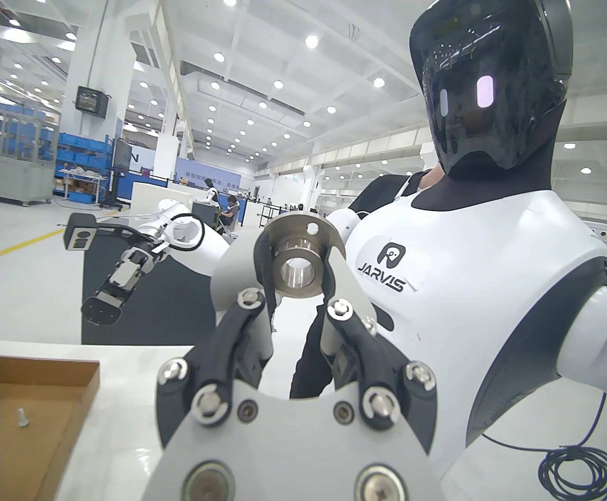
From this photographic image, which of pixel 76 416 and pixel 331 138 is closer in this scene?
pixel 76 416

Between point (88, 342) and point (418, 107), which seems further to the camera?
point (418, 107)

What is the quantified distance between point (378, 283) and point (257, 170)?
795.6cm

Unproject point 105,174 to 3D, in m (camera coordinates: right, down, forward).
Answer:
(-4.182, -1.736, 4.744)

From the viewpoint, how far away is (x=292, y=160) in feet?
25.473

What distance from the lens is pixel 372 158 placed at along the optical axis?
6.959 meters

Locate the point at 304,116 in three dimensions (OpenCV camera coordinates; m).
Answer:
(0.256, -4.244, 6.912)

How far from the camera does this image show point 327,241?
0.421 feet

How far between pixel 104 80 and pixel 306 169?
538.9 cm

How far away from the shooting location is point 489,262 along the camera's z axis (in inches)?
7.95

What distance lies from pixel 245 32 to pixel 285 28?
35.82 inches

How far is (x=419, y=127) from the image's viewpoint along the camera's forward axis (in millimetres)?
5822

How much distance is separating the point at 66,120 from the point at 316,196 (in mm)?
6257

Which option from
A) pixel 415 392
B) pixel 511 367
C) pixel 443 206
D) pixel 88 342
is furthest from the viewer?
pixel 88 342

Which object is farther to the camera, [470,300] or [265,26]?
[265,26]

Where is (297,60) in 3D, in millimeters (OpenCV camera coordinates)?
(34, -4255, 4800)

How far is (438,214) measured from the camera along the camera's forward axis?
26.2cm

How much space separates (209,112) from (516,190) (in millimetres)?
8590

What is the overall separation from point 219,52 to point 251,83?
1041 millimetres

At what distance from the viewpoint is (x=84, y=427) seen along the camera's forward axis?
1.274ft

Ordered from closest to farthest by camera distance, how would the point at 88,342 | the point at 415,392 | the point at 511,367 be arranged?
the point at 415,392, the point at 511,367, the point at 88,342

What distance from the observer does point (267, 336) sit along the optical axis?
94 millimetres

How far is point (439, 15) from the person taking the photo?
23.0 centimetres
